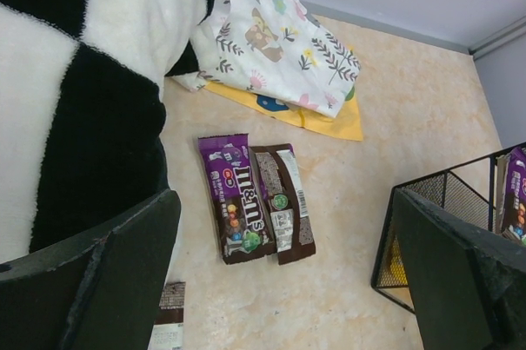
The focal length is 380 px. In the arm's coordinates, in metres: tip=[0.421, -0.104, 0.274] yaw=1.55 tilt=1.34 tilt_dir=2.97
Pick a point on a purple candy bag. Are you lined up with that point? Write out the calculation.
Purple candy bag: at (244, 227)
Where the gripper would land if it went straight down: (140, 266)
Error right in the image ≈ 0.097 m
Error up in the image ≈ 0.046 m
Image right, in the arm's axes = (cos(yaw), sin(yaw)) = (cos(1.55), sin(1.55)) = (0.021, 1.000)
Image up, in the arm's axes = (-sin(yaw), cos(yaw)) = (-1.000, 0.021)
Move = error right × image right + error up × image up = 0.097 × (0.021, 1.000) + 0.046 × (-1.000, 0.021) = (-0.044, 0.098) m
Target = tip + move = (0.421, -0.104) + (-0.044, 0.098) = (0.377, -0.006) m
Length of the move = √((-0.044)² + 0.098²) = 0.107 m
Lined up (within 0.02 m)? 0.107 ≥ 0.02, so no
